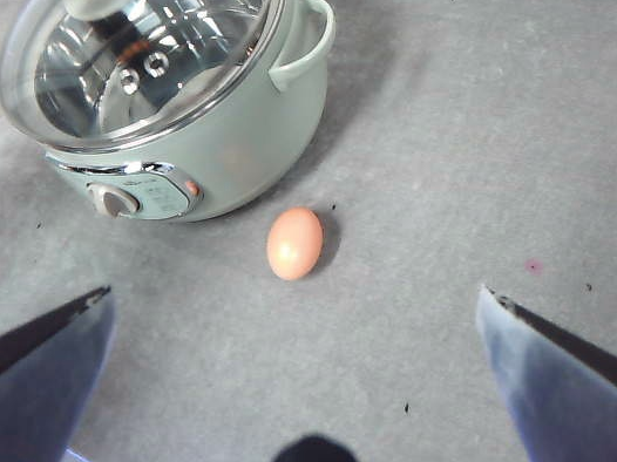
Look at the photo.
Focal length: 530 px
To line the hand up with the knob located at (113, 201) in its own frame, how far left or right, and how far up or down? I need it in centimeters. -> In the gripper's own frame, pointing the fingers straight at the knob located at (113, 201) calls for a shift of 14.4 centimeters to the left and 7.1 centimeters down.
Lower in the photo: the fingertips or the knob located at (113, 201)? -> The fingertips are lower in the photo.
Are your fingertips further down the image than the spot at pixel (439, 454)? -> No.
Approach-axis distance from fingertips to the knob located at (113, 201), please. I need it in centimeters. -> Around 25.1 centimeters to go.
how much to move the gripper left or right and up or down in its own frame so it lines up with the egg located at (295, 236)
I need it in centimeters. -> To center the egg located at (295, 236) on the tool axis, the gripper moves 1.0 centimeters to the left and 9.8 centimeters down.
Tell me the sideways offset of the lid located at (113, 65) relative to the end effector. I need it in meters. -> Roughly 0.172 meters to the left for the lid located at (113, 65).
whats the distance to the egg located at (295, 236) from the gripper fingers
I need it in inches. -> Distance is 10.5 inches.
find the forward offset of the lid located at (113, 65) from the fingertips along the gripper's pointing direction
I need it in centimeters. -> 36.7 centimeters along the approach axis.
